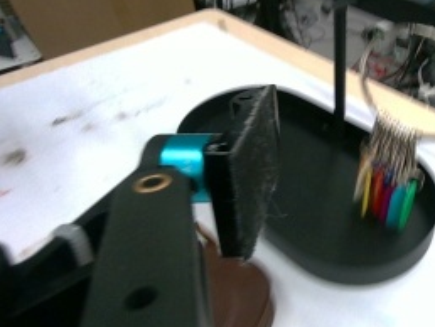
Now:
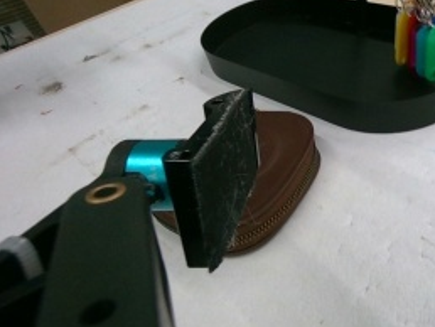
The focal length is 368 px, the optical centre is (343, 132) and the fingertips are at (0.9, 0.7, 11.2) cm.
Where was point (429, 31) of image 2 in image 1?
[394, 193]
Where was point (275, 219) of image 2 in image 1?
out of view
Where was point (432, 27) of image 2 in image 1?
[396, 193]
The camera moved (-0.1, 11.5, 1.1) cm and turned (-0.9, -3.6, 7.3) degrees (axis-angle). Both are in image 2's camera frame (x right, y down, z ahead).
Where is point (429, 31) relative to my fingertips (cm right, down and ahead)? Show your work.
In image 1: (394, 193)
Lens distortion: small
Corrected for the turn = (394, 193) rotated by (0.9, 3.6, -7.3) degrees = (425, 179)
Parallax in y = 179 − 31 = 148 px
Pixels from centre = 179 − 132 = 47 px
Depth = (focal length × move down − pixels from centre × move ahead) ÷ parallax = (368 × 11.5 − 47 × 1.1) ÷ 148 = (4232 − 51.7) ÷ 148 = 4180.3 ÷ 148 = 28.2 cm
Right of the camera = (x − centre x) × depth ÷ focal length = (429 − 343) × 28.2 ÷ 368 = 6.6 cm
Down from the camera = (y − centre y) × depth ÷ focal length = (31 − 132) × 28.2 ÷ 368 = -7.7 cm
From the fingertips = (right, down, depth) − fingertips = (6.6, -7.7, 28.2) − (0.9, 0.7, 11.2) = (5.7, -8.4, 17.0) cm
Would closing now pinch that exact spot? no
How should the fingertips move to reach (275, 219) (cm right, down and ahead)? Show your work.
In image 1: out of view, so can't triangulate
Depth by eye ≈ 21.5 cm
Right of the camera = (x − centre x) × depth ÷ focal length = (275 − 343) × 21.5 ÷ 368 = -4.0 cm
Down from the camera = (y − centre y) × depth ÷ focal length = (219 − 132) × 21.5 ÷ 368 = 5.1 cm
From the fingertips = (right, down, depth) − fingertips = (-4.0, 5.1, 21.5) − (0.9, 0.7, 11.2) = (-4.9, 4.4, 10.3) cm
Would closing now pinch that exact spot? no
